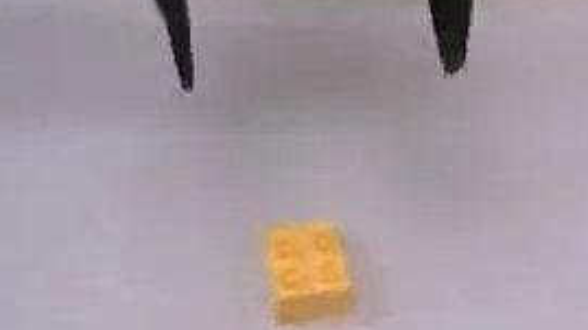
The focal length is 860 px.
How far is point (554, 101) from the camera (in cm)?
46.7
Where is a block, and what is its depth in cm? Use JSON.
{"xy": [309, 269], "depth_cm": 35.6}
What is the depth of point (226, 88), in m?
0.47
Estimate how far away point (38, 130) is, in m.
0.44
